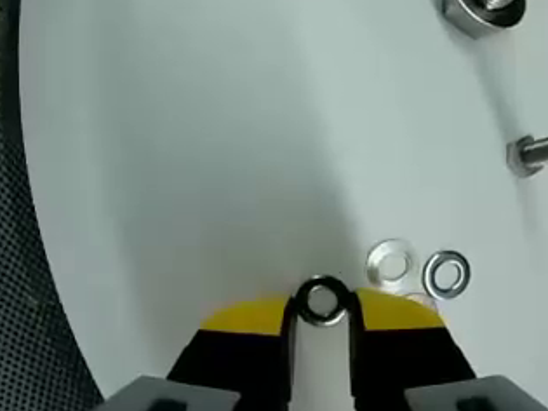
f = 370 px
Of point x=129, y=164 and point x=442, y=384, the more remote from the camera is point x=129, y=164.
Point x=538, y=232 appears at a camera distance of 12.6 centimetres.
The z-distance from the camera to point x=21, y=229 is 14.0 centimetres.
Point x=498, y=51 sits 12.5 centimetres from the camera.
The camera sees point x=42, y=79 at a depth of 14.0 centimetres.
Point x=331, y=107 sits 13.1 centimetres from the camera.
